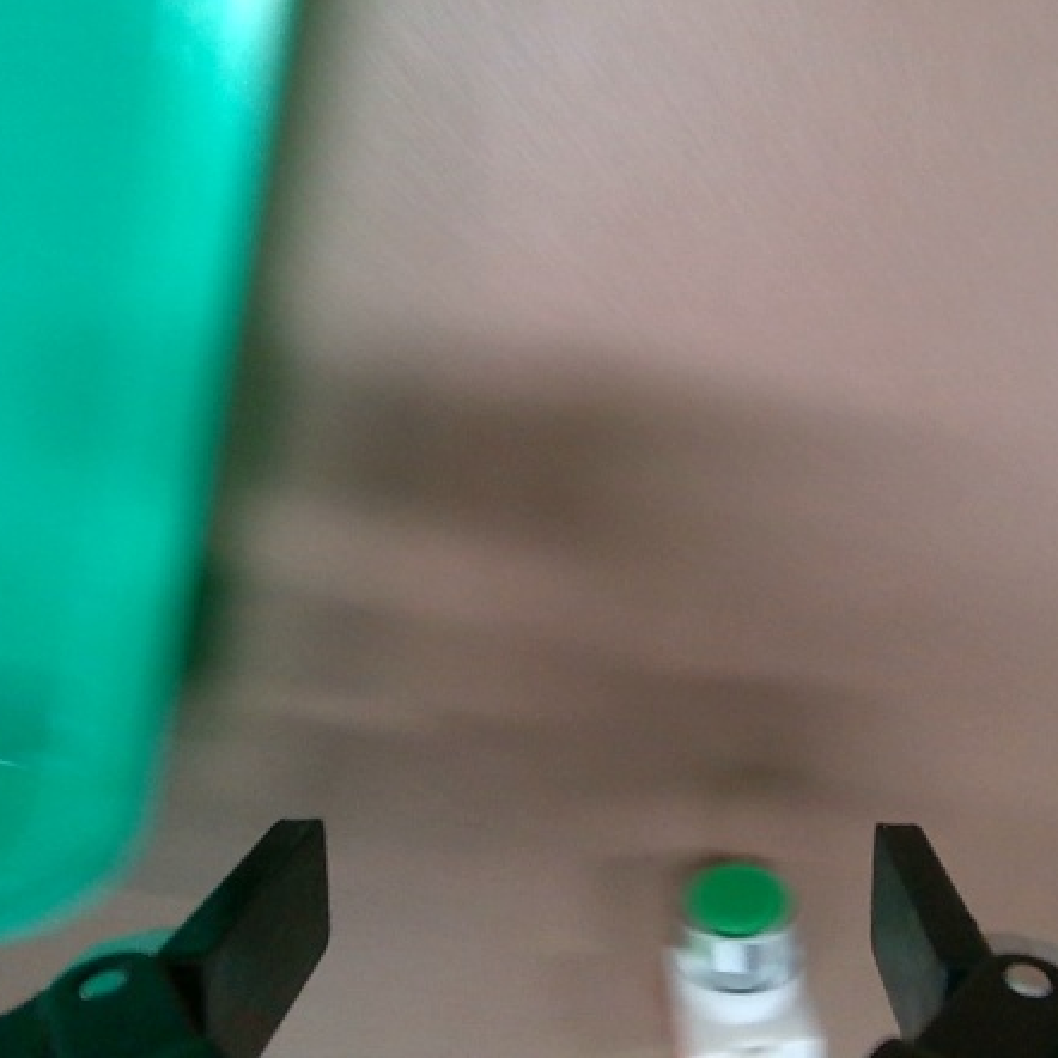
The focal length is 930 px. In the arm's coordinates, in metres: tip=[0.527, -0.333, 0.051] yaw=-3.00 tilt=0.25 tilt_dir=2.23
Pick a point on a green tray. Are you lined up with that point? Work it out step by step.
Green tray: pixel (87, 53)
Where the gripper would land: (585, 683)
Offset right in the image ≈ -0.086 m
Offset up in the image ≈ 0.136 m
Image right, in the arm's axes = (cos(yaw), sin(yaw)) = (cos(-3.00), sin(-3.00)) = (-0.990, -0.141)
Image up, in the arm's axes = (-sin(yaw), cos(yaw)) = (0.141, -0.990)
Move = offset right · image right + offset up · image up = -0.086 · (-0.990, -0.141) + 0.136 · (0.141, -0.990) = (0.104, -0.123) m
Goal = tip + move = (0.527, -0.333) + (0.104, -0.123) = (0.631, -0.456) m
Length of the move = √(0.104² + (-0.123)²) = 0.161 m
Lined up (within 0.02 m)? 0.161 ≥ 0.02, so no
